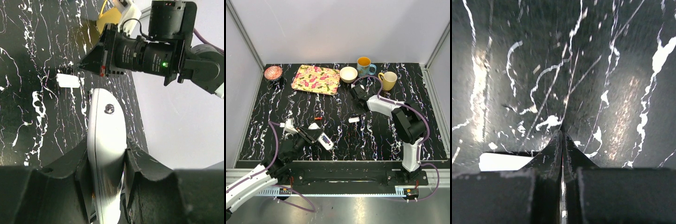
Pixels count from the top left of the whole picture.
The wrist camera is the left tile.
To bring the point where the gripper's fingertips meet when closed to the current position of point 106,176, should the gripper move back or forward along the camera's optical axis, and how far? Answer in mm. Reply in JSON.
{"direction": "back", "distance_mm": 54}

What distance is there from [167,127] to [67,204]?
2.635ft

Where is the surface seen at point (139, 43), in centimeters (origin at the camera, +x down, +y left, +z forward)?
(-12.4, -4.9, 32.7)

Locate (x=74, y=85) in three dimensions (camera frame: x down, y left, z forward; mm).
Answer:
(-59, 83, 400)

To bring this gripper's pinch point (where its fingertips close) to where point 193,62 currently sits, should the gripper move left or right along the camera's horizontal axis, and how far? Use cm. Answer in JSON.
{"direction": "right", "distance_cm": 12.9}

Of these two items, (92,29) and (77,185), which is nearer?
(77,185)

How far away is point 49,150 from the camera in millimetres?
292

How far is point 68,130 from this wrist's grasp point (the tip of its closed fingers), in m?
0.214

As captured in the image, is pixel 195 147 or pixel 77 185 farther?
pixel 195 147

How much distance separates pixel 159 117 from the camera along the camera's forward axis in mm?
834

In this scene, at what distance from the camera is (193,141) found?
0.766 m

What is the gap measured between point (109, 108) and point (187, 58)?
0.797ft

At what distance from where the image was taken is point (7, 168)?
0.111 feet

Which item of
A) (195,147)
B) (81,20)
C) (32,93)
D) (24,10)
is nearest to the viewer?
(32,93)

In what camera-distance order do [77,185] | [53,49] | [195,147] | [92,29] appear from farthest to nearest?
[195,147]
[92,29]
[53,49]
[77,185]

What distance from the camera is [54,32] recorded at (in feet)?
1.250

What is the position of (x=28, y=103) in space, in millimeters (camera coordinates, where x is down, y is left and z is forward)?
(-13, 128, 277)

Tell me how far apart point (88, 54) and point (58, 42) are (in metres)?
0.072

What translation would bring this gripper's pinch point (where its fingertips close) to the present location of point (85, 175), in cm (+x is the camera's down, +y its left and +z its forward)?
(0.9, 1.0, -6.4)

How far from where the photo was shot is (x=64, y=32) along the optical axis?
1.370ft

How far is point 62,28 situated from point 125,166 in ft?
1.279

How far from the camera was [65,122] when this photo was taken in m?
0.345

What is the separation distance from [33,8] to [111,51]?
169 millimetres

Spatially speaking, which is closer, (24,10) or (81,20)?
(24,10)

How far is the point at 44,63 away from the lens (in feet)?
1.088

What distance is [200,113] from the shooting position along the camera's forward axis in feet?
2.497

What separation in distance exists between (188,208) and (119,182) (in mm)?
76
